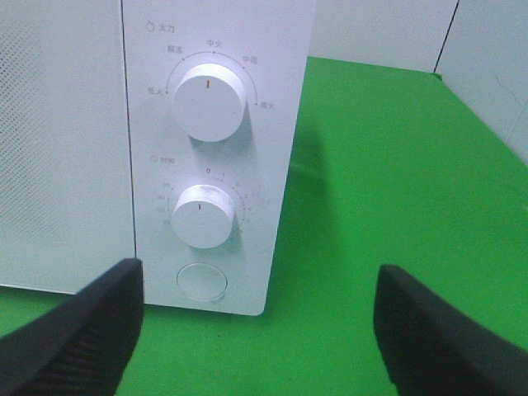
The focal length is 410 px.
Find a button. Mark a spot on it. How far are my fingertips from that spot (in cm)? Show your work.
Where the fingertips would meet: at (265, 290), depth ≈ 12.0 cm
Button: at (201, 280), depth ≈ 28.5 cm
Ahead = object depth - fingertip depth = 28.5 - 12.0 = 16.5 cm
Right of the fingertips ≈ -4.4 cm
Down from the fingertips ≈ 3.6 cm
Total distance = sqrt(ahead^2 + right^2 + down^2) = sqrt(16.5^2 + (-4.4)^2 + 3.6^2) = 17.5 cm
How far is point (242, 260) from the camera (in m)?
0.277
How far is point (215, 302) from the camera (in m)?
0.297
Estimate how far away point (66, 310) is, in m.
0.085
